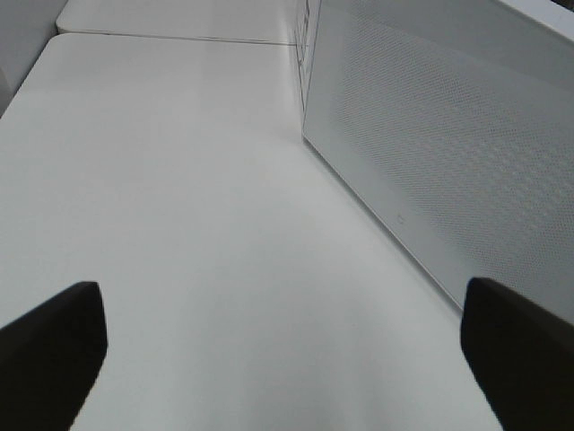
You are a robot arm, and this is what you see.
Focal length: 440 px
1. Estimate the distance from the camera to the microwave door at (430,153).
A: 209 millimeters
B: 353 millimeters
B
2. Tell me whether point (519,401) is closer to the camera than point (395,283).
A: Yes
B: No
A
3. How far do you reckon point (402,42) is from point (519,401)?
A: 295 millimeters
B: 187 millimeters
A
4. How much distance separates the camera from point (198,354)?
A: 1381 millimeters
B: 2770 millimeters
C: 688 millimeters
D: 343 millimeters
D
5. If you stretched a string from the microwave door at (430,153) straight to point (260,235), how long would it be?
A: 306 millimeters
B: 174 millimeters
B
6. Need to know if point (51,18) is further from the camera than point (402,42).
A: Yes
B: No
A
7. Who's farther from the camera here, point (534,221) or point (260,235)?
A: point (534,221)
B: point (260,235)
B
